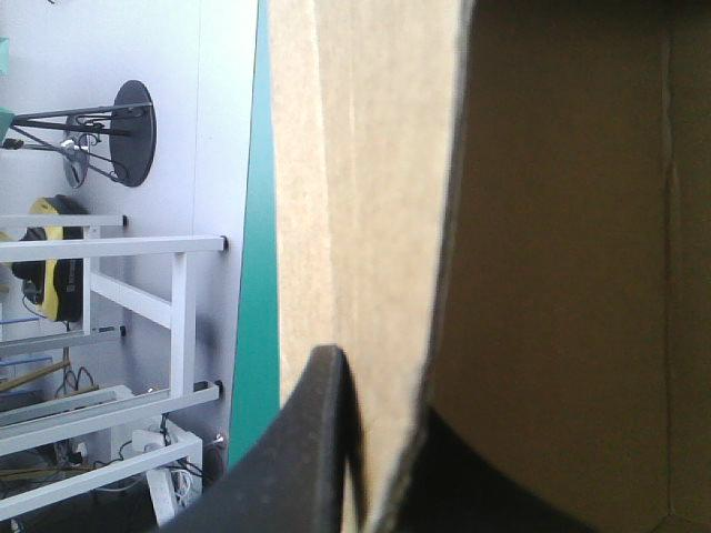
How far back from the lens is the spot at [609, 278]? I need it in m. 0.214 m or so.
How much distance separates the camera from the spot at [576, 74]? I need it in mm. Maybe 212 mm.
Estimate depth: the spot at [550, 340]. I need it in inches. 8.0 in, roughly.
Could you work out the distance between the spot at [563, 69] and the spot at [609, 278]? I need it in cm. Straight line: 8.2 cm.
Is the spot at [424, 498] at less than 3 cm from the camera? no
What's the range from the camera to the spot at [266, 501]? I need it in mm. The depth is 65 mm.
